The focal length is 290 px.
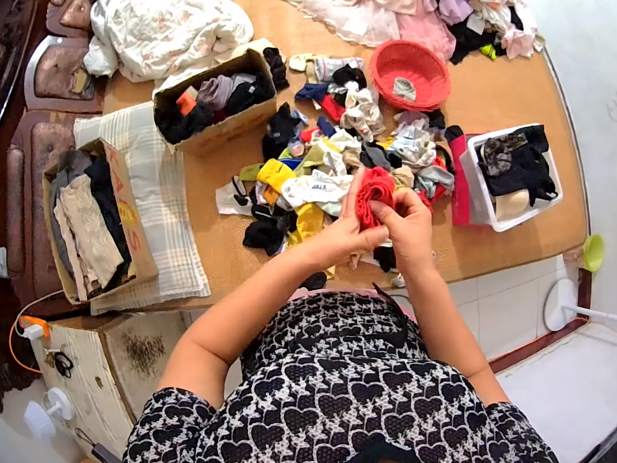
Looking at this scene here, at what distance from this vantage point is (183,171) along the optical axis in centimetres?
87.2

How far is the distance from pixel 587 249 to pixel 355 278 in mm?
1607

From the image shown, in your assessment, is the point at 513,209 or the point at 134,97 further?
the point at 134,97

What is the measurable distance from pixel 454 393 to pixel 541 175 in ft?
2.452

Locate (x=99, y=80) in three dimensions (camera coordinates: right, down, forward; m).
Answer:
(-0.880, -0.583, 0.825)

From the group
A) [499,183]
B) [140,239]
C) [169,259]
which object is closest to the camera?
[499,183]

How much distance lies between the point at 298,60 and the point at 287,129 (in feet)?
0.897

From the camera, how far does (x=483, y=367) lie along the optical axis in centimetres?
32.7

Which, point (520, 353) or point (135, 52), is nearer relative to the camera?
point (135, 52)

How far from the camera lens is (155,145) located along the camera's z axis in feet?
2.686

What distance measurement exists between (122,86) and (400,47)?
1052 millimetres

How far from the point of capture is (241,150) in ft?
2.812

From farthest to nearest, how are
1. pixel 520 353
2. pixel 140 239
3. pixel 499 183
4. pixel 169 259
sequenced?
pixel 520 353
pixel 169 259
pixel 140 239
pixel 499 183

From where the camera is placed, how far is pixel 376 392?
213mm

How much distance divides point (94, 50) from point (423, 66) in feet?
4.209

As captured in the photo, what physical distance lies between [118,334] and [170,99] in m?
0.728

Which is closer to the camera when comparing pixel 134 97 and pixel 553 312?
pixel 134 97

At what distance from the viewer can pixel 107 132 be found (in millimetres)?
753

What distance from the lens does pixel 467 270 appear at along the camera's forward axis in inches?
34.85

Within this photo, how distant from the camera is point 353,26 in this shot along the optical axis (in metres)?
0.850

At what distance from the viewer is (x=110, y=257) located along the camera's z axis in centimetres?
59.4

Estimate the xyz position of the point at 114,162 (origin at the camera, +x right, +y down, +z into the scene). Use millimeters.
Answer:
(-555, -180, 665)

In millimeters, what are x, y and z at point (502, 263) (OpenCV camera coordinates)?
(699, 129, 872)
